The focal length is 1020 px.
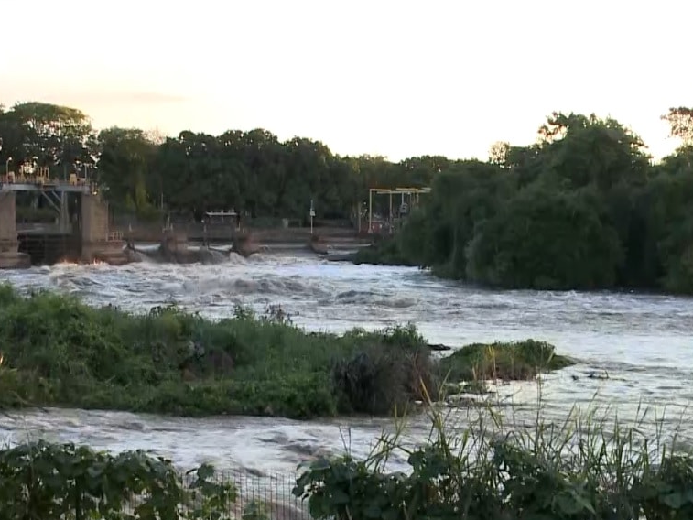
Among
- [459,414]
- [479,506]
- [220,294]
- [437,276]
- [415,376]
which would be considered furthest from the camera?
[437,276]

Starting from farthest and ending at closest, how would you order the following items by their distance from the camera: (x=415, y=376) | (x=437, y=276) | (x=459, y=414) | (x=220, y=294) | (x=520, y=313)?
(x=437, y=276) > (x=220, y=294) > (x=520, y=313) > (x=415, y=376) > (x=459, y=414)

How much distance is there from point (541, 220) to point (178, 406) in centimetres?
4240

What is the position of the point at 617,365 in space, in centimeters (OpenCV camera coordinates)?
(578, 226, 2173)

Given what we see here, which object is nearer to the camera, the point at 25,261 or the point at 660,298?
the point at 660,298

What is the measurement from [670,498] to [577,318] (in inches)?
1213

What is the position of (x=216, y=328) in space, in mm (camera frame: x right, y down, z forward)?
(-2387, 1252, 18705)

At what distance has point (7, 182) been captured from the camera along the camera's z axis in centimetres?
7196

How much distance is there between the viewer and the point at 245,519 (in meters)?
5.71

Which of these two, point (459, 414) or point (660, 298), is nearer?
point (459, 414)

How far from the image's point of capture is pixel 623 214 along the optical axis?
5586cm

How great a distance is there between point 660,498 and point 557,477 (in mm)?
508

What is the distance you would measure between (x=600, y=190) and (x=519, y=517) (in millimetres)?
54443

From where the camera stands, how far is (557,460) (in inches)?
217

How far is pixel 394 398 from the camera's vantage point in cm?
1459

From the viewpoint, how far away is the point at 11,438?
11.6 m

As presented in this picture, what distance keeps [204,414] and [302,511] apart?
21.2ft

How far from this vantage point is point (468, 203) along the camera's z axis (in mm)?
61557

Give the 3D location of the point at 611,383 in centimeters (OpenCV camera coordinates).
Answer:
(492, 229, 1893)

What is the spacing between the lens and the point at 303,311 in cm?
3644

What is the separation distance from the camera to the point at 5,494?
5.75 meters

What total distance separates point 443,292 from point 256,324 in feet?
94.0

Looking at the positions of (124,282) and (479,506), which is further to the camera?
(124,282)
